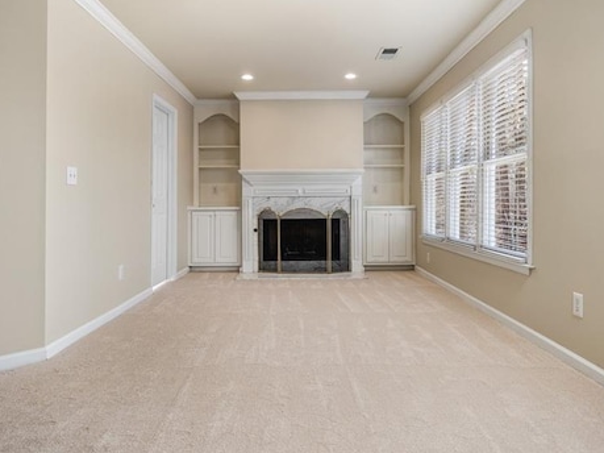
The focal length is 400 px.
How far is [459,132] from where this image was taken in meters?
3.90

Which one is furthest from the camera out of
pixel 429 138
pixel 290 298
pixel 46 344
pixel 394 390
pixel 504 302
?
pixel 429 138

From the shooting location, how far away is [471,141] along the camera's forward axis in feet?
11.9

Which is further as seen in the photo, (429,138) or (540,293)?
(429,138)

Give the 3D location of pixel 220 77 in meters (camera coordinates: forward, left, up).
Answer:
(4.55, 0.95, 1.75)

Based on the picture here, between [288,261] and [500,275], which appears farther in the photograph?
[288,261]

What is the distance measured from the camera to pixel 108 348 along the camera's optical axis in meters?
2.61

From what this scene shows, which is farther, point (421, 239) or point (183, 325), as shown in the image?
point (421, 239)

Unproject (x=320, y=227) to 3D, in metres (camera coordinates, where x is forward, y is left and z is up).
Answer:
(5.50, -0.25, 0.00)

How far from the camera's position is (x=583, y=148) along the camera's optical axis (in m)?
2.16

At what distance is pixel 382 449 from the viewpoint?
155 centimetres

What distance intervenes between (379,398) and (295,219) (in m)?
3.66

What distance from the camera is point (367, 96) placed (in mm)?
5478

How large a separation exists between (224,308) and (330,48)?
2.61 m

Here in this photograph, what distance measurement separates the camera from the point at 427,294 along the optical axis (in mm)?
4133

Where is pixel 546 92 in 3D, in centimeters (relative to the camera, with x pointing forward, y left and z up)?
(246, -153, 84)

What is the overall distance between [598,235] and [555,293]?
52 cm

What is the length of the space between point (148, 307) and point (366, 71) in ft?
11.0

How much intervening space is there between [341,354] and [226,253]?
10.9 feet

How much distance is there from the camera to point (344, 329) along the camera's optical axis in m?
2.99

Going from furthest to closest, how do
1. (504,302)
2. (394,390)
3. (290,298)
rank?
(290,298), (504,302), (394,390)

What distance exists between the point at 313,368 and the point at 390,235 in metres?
3.50

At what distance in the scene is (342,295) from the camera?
414cm
